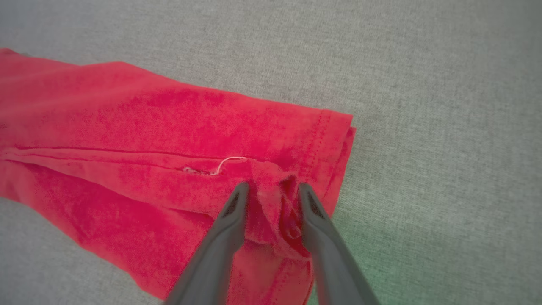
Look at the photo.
* **nearer item, the surface at <374, 273> vs the surface at <139, 62>:** surface at <374, 273>
* **the surface at <343, 200> depth estimate (cm):** 12
* **point-to-point distance the surface at <414, 113>–the surface at <418, 213> (cm):** 6
* **farther of the surface at <414, 113> and the surface at <206, 49>:** surface at <206, 49>
* **deeper of the surface at <84, 96> and the surface at <418, 213>:** surface at <84, 96>
